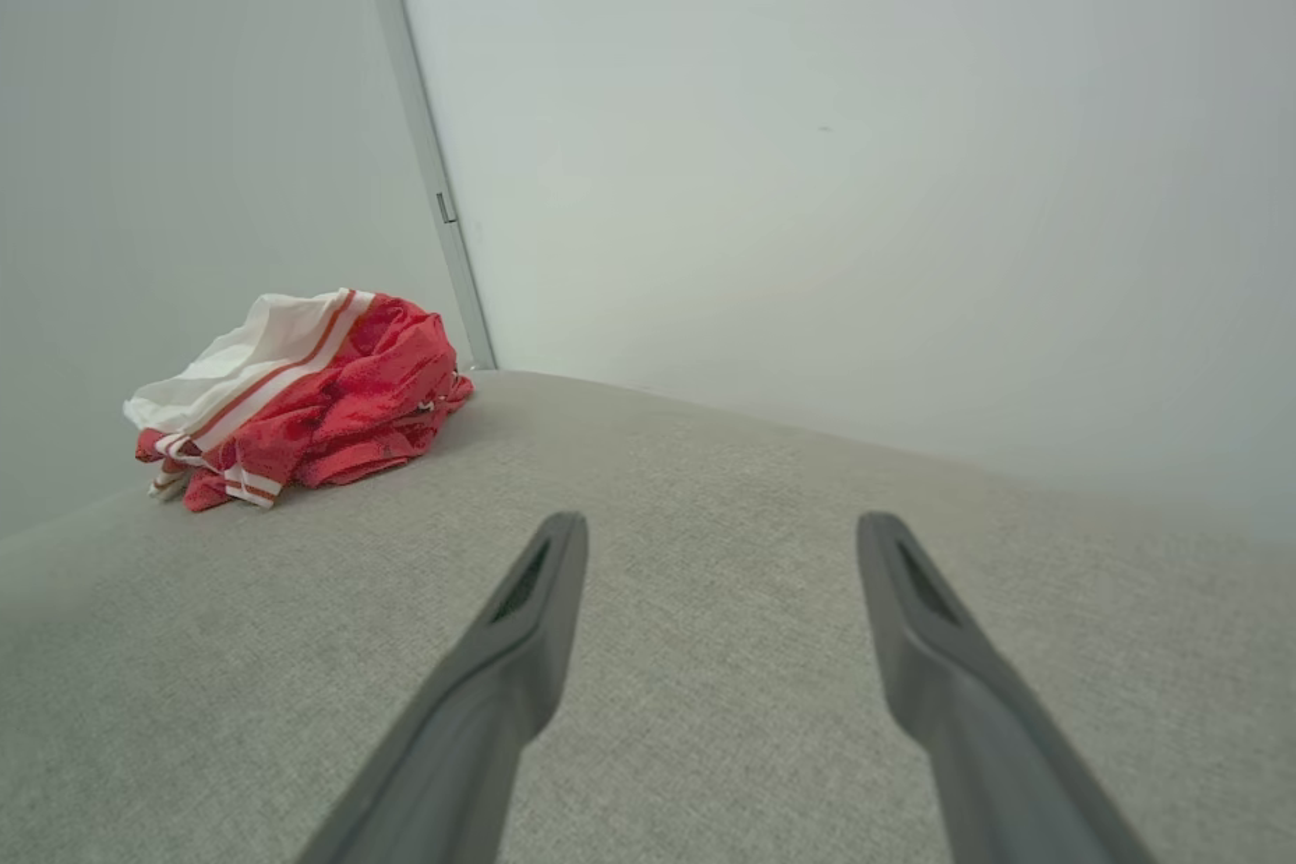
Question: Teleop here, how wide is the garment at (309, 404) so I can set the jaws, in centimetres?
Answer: 11.4 centimetres

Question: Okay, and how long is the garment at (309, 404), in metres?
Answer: 0.184 metres

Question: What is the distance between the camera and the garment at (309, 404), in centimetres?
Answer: 38.6 centimetres

